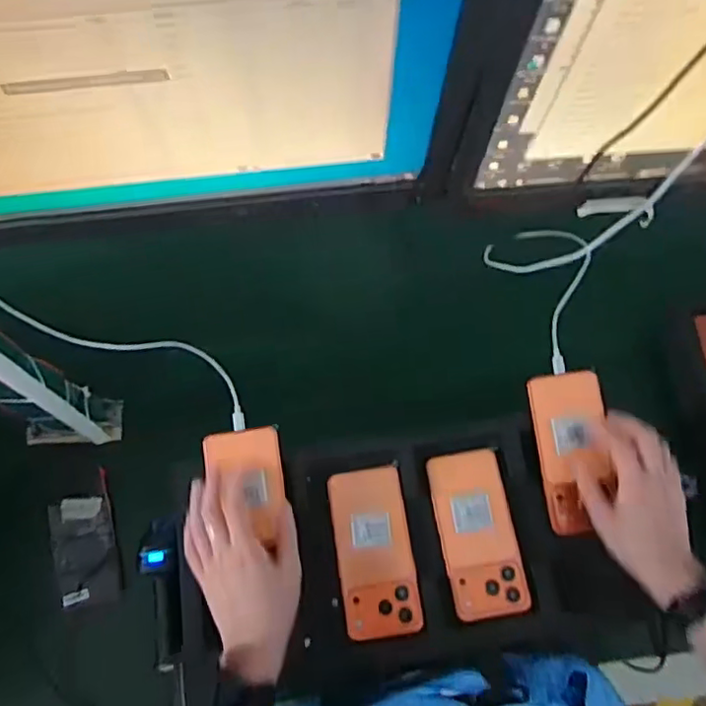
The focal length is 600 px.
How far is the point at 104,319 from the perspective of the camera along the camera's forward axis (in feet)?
1.98

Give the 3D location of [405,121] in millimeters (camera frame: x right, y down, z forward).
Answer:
(29, -128, 333)

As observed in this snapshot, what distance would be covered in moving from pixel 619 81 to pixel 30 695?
2.659 feet

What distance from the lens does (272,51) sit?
0.27 m

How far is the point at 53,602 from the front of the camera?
2.361ft

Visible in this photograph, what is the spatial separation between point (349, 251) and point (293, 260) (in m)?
0.07

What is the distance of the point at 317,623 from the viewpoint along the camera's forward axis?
59.0 cm

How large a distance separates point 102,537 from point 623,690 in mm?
654

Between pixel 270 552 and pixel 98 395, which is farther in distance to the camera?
pixel 98 395

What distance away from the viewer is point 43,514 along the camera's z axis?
0.75m

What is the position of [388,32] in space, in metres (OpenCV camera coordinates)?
(0.015, -0.142, 0.265)

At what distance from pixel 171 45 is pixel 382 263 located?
43.9 cm

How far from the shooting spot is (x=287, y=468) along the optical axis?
0.63 m

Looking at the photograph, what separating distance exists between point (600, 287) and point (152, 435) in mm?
657

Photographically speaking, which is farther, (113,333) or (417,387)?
(417,387)

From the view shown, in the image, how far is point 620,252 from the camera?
81.3cm

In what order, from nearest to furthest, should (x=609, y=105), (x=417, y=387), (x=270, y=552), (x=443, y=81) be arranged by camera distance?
(x=443, y=81) < (x=609, y=105) < (x=270, y=552) < (x=417, y=387)

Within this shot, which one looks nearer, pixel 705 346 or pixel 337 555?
pixel 337 555

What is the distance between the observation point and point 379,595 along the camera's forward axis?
0.59 m

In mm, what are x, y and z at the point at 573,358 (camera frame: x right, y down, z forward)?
(315, 8, 859)

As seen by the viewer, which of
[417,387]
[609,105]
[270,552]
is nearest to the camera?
[609,105]

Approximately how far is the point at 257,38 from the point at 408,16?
66mm

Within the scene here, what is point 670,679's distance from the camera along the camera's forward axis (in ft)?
2.26
